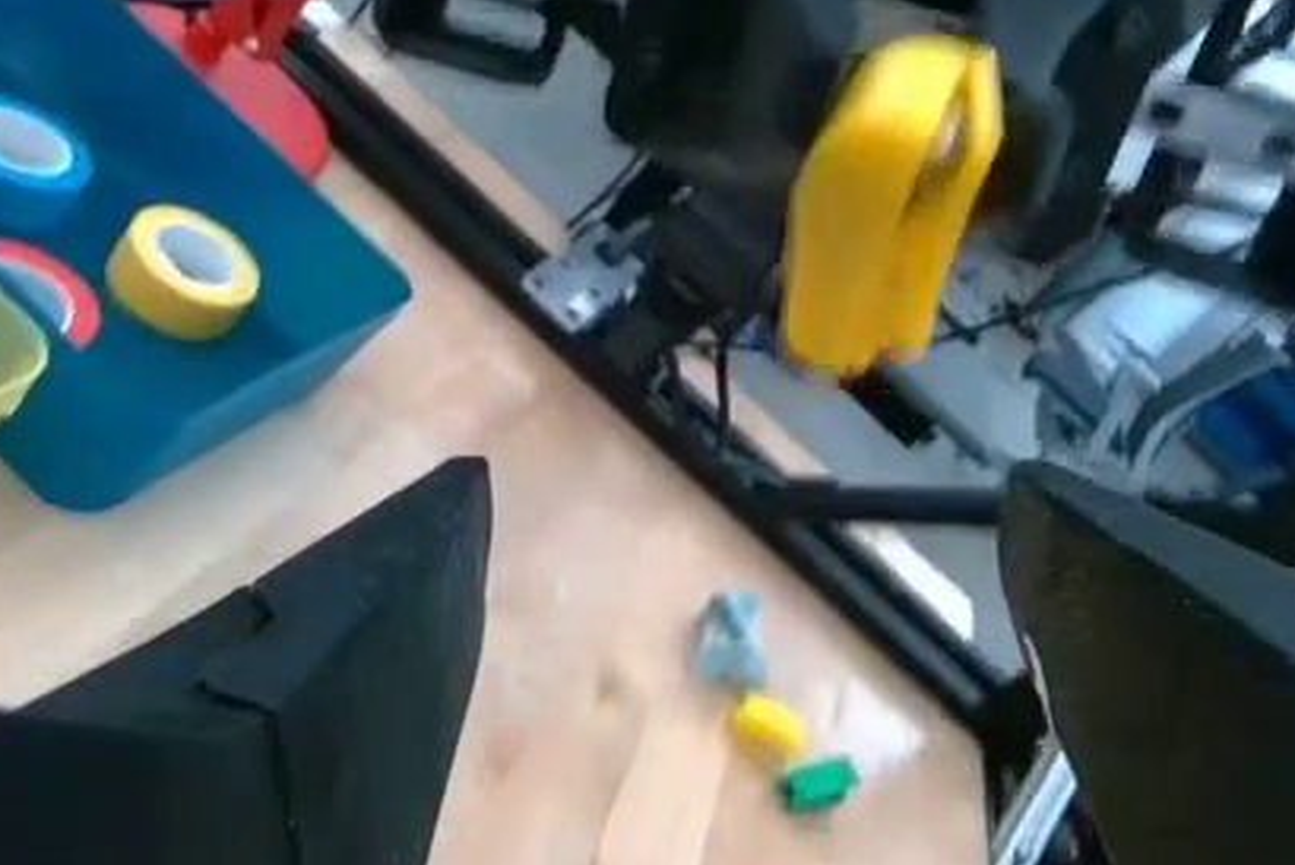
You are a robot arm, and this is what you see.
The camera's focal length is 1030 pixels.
How wide does the yellow roll at [185, 274] measure in centimetres? Spell it out. Answer: Six centimetres.
closer one? the blue roll at [14, 140] / the blue bin Answer: The blue roll.
how far apart the blue roll at [14, 140] and the yellow roll at [185, 274]
Answer in centimetres. Spell it out. Answer: Nine centimetres.
What's the z-distance of the yellow roll at [185, 274] from the camera in centimetres? Spell it out. Answer: Forty-five centimetres.
